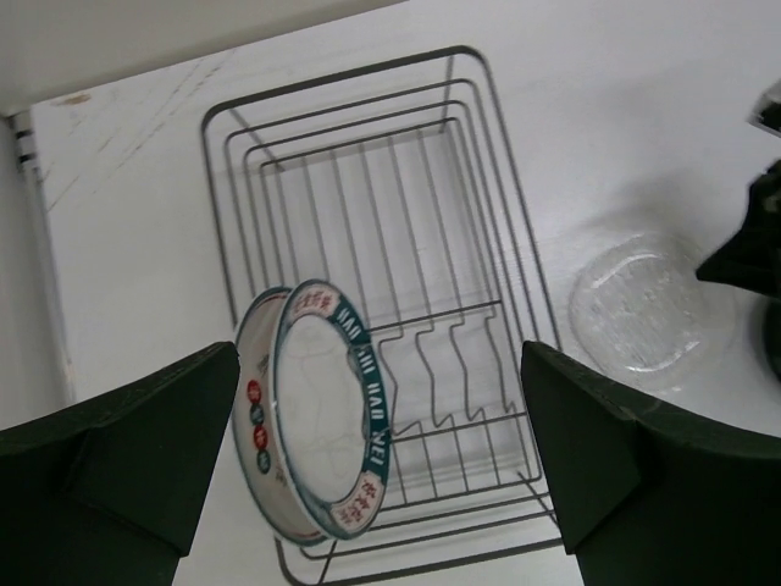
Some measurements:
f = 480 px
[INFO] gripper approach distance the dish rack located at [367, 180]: 33.2 centimetres
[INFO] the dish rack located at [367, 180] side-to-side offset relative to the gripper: Left 2.0 centimetres
